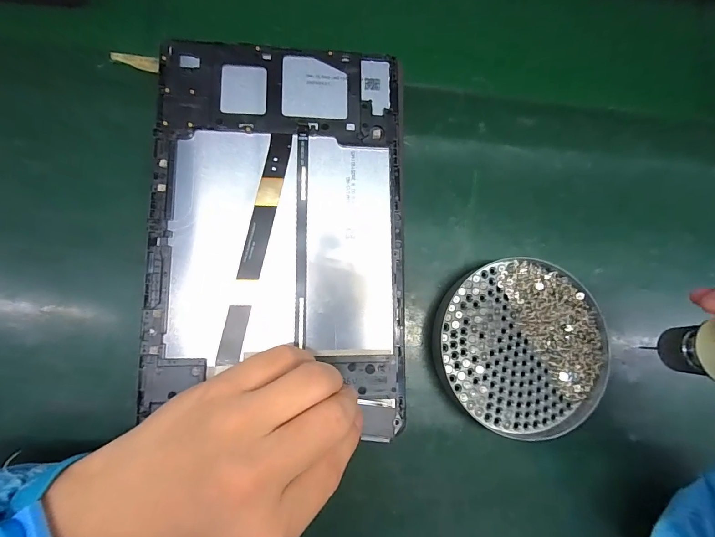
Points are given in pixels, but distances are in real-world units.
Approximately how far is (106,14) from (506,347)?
35.7 centimetres

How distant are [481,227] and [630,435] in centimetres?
17.7

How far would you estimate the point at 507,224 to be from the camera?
0.883 ft

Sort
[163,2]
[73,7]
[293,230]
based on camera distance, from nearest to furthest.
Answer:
[293,230], [73,7], [163,2]

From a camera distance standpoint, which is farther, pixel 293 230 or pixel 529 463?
pixel 529 463

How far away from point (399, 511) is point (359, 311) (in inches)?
5.29

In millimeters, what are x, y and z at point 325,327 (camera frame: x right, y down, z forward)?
(-19, 35, 217)

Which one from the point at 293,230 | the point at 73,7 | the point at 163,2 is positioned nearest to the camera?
the point at 293,230

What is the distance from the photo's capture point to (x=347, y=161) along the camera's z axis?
234 millimetres

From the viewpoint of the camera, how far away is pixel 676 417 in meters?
0.26

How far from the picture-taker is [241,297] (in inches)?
8.52

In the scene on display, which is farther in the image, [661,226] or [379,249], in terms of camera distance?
[661,226]

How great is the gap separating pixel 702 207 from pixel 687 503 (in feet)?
0.69

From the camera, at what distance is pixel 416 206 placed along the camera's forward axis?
260mm

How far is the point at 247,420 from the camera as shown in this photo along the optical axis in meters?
0.15

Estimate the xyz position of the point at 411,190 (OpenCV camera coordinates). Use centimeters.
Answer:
(3.8, -5.5, 26.0)

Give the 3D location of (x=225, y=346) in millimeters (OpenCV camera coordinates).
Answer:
(-76, 45, 211)

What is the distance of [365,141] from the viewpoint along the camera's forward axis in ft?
0.77

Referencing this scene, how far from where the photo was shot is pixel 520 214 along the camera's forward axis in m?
0.27

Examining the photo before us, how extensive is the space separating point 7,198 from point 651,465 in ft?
1.58

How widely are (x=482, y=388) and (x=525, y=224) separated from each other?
0.402ft

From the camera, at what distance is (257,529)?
0.13 m

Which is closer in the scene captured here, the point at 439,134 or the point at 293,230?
the point at 293,230
